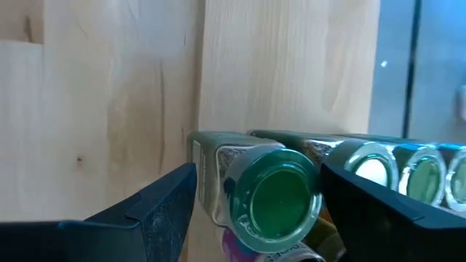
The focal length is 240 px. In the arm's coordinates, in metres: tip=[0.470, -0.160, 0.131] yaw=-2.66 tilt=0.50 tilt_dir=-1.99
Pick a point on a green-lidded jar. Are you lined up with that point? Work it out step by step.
Green-lidded jar: at (273, 193)
Spot straight below the gripper: (260, 172)
Offset right in the image ≈ -0.002 m
Offset up in the image ≈ -0.006 m
Image right, in the arm's axes = (cos(yaw), sin(yaw)) = (cos(-2.66), sin(-2.66)) = (-0.886, -0.463)
Image up, in the arm's axes = (-sin(yaw), cos(yaw)) = (0.463, -0.886)
Move = offset right × image right + offset up × image up = -0.002 × (-0.886, -0.463) + (-0.006) × (0.463, -0.886) = (-0.001, 0.006) m
Target = tip + move = (0.470, -0.160) + (-0.001, 0.006) = (0.469, -0.154) m
Distance to move = √((-0.001)² + 0.006²) = 0.006 m
Lined up (within 0.02 m)? 0.006 < 0.02, so yes
